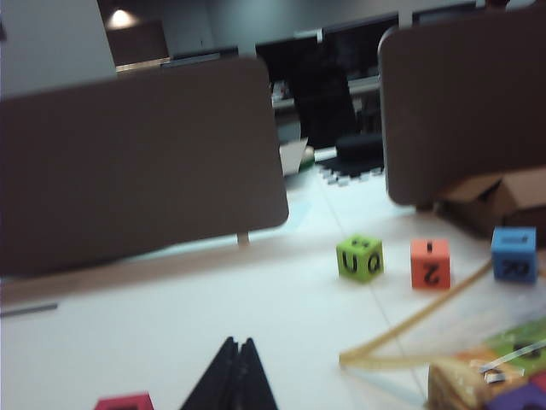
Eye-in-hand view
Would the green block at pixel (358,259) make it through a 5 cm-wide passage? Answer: No.
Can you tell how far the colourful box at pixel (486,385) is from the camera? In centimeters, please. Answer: About 30.1 cm.
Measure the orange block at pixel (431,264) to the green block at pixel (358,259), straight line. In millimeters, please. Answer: About 99 mm.
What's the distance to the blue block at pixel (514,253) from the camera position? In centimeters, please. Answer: About 51.5 cm.
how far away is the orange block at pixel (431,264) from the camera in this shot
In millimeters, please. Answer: About 538 mm.
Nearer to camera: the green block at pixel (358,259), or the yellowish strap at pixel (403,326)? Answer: The yellowish strap.
